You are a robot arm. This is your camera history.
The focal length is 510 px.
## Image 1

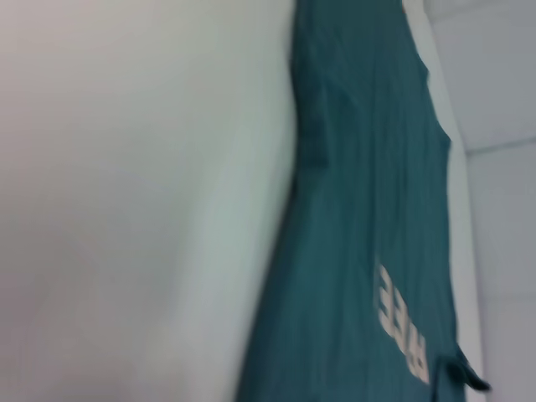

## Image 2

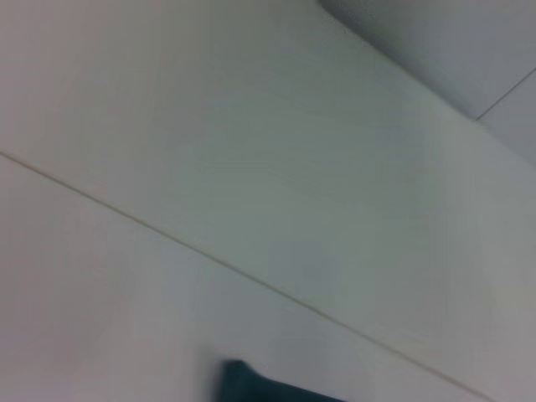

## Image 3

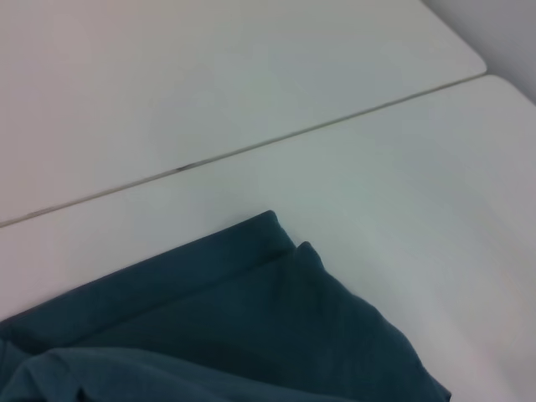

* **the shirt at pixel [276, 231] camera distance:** 0.373 m
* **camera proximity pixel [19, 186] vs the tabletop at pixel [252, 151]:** pixel [19, 186]
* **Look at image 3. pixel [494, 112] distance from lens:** 0.577 m
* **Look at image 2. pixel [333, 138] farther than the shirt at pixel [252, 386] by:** 0.250 m
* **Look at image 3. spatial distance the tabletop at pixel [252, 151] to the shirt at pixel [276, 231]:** 0.080 m
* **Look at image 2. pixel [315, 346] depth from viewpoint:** 0.339 m
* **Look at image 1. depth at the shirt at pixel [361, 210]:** 0.404 m
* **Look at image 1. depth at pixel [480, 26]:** 0.980 m
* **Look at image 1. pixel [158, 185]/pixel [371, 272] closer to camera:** pixel [158, 185]
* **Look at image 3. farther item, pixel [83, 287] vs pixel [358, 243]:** pixel [358, 243]
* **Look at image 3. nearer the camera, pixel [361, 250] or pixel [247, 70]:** pixel [361, 250]
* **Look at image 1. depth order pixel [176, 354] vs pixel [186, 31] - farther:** pixel [186, 31]
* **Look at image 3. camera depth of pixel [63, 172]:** 0.350 m
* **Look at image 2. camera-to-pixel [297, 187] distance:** 0.441 m
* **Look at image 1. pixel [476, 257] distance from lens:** 1.075 m
